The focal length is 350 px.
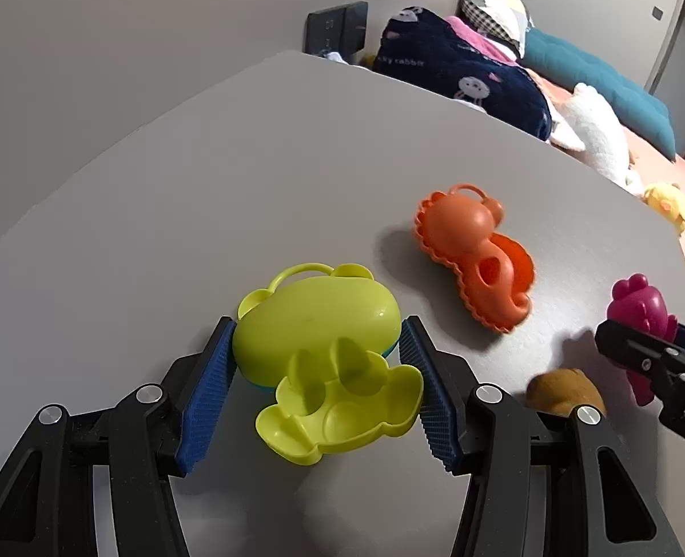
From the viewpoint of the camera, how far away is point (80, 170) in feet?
0.60

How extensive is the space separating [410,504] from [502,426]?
68 mm

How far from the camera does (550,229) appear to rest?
213mm

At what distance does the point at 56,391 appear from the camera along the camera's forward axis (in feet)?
0.35

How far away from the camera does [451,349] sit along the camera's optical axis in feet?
0.50

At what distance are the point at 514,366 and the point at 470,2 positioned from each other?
5.604 ft

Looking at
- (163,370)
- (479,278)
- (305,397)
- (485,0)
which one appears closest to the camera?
(305,397)

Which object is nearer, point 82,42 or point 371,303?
point 371,303

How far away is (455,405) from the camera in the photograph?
0.252 ft

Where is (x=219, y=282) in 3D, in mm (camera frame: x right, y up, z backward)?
(-56, -2, -155)

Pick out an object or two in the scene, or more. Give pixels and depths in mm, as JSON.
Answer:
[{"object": "orange plastic toy", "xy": [474, 257], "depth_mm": 156}, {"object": "grey table", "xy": [262, 167], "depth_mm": 206}, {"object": "lime-green plastic toy", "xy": [319, 340], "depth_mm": 99}, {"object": "small brown toy", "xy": [562, 388], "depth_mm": 118}]

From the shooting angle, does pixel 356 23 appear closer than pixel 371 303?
No

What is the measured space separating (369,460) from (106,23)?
274mm

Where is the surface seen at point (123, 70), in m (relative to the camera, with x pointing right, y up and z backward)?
(-0.148, 0.139, -0.174)

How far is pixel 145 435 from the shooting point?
0.06m

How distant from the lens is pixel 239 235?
0.17 m

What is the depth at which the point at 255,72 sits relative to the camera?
0.29 metres

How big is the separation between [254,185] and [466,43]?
0.47 meters
